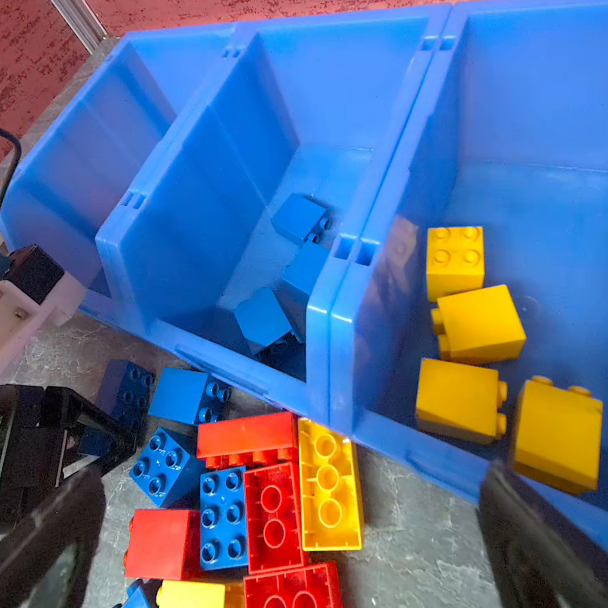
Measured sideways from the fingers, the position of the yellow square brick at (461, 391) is 0.092 m to the right.
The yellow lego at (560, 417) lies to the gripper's right.
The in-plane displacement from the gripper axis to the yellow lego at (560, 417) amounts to 0.131 m to the right and 0.052 m down.
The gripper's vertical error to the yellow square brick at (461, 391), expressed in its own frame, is 0.055 m down.
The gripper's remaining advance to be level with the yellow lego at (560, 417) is 0.075 m.
